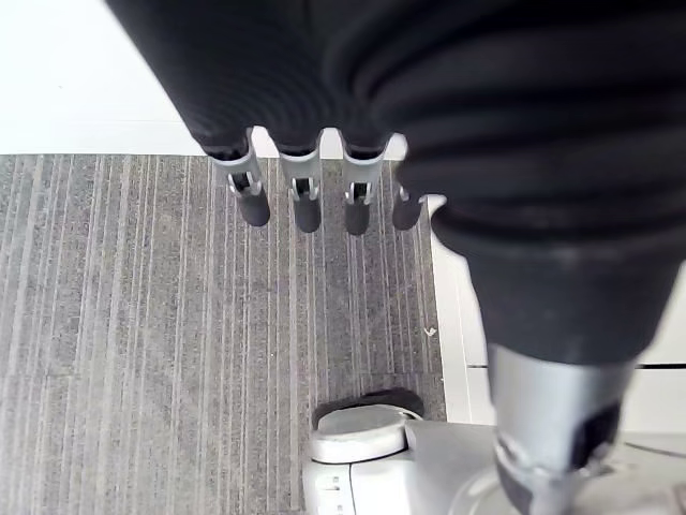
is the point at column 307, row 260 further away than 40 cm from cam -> yes
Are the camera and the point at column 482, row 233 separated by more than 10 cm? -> no
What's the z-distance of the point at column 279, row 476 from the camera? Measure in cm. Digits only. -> 53.4
